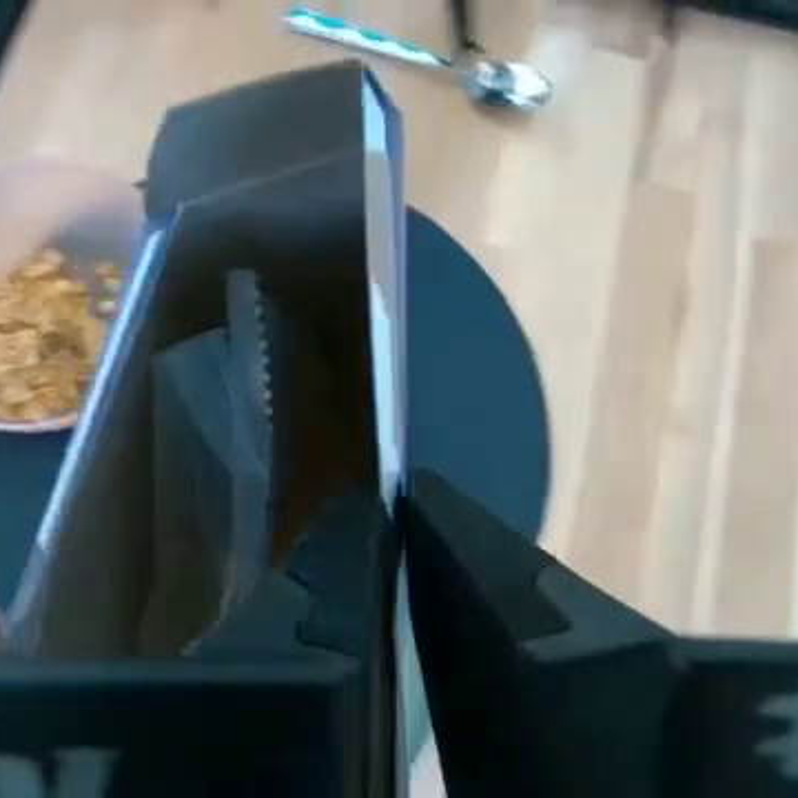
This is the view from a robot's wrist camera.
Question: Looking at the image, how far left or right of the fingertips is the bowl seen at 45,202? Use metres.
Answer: 0.180m left

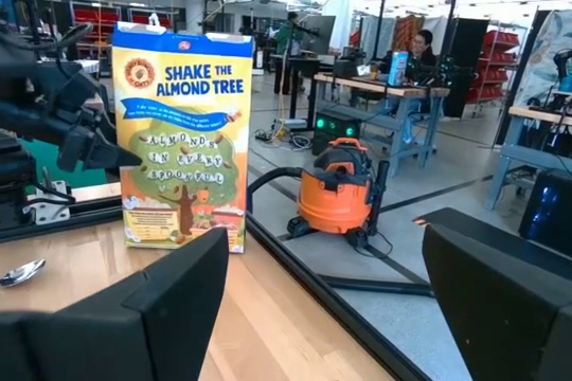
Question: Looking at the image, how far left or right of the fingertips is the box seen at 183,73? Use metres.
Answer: 0.152m left

